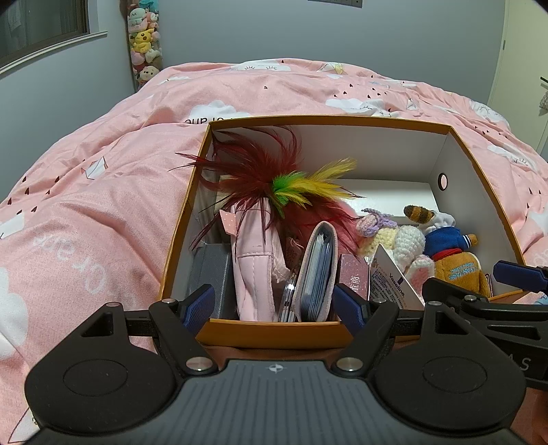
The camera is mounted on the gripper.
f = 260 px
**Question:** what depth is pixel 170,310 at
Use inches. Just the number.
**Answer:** 3.5

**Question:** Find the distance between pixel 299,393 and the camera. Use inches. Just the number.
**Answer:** 1.9

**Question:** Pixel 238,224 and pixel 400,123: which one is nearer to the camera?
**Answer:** pixel 238,224

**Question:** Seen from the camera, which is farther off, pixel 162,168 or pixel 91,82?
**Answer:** pixel 91,82

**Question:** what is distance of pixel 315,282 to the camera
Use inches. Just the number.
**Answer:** 6.7

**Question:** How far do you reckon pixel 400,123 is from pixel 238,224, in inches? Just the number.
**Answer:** 8.4

